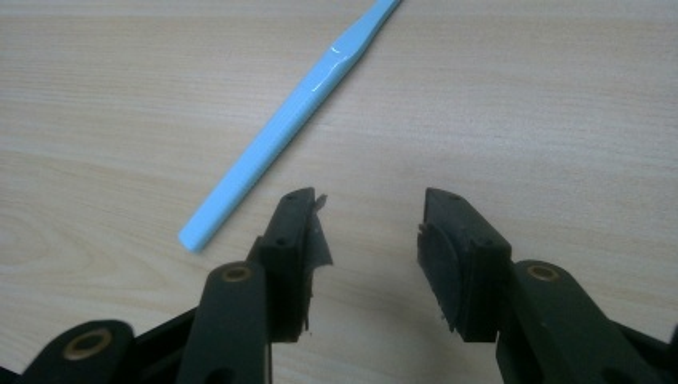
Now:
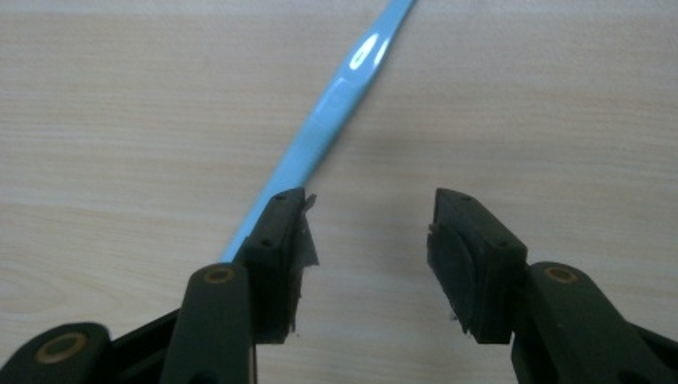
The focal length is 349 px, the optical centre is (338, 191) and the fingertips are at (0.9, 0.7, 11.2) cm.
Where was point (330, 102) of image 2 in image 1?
[314, 77]
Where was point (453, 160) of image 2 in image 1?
[427, 136]
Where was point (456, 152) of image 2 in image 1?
[431, 129]
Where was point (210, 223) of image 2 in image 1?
[196, 184]
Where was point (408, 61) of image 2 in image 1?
[388, 51]
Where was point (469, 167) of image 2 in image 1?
[443, 143]
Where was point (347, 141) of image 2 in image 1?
[327, 114]
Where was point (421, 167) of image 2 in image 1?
[396, 141]
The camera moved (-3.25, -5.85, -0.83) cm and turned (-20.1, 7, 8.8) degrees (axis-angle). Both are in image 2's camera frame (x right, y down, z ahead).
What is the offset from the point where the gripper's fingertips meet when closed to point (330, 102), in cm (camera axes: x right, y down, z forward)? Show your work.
Match in image 1: (314, 77)
Lens distortion: small
With the camera's turn undone = (314, 77) rotated by (20.1, -7, -8.8) degrees = (228, -77)
Shift in y = -77 - 102 = -179 px
Pixels from centre = -77 - 191 = -268 px
Depth = (focal length * move down - pixels from centre * move ahead) / shift = (349 * (-5.85) - (-268) * (-0.83)) / (-179) = (-2041.65 - 222.44) / (-179) = -2264.09 / (-179) = 12.6 cm
Right of the camera = (x - centre x) * depth / focal length = (330 - 338) * 12.6 / 349 = -0.3 cm
Down from the camera = (y - centre y) * depth / focal length = (102 - 191) * 12.6 / 349 = -3.2 cm
From the fingertips = (right, down, depth) - fingertips = (-0.3, -3.2, 12.6) - (0.9, 0.7, 11.2) = (-1.2, -3.9, 1.4) cm
Between the fingers? no
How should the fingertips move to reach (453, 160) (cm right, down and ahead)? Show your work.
Match in image 1: (427, 136)
Lens distortion: small
With the camera's turn undone = (427, 136) rotated by (20.1, -7, -8.8) degrees = (371, -11)
Shift in y = -11 - 160 = -171 px
Pixels from centre = -11 - 191 = -202 px
Depth = (focal length * move down - pixels from centre * move ahead) / shift = (349 * (-5.85) - (-202) * (-0.83)) / (-171) = (-2041.65 - 167.66) / (-171) = -2209.31 / (-171) = 12.9 cm
Right of the camera = (x - centre x) * depth / focal length = (453 - 338) * 12.9 / 349 = 4.3 cm
Down from the camera = (y - centre y) * depth / focal length = (160 - 191) * 12.9 / 349 = -1.1 cm
From the fingertips = (right, down, depth) - fingertips = (4.3, -1.1, 12.9) - (0.9, 0.7, 11.2) = (3.4, -1.8, 1.7) cm
Between the fingers? no
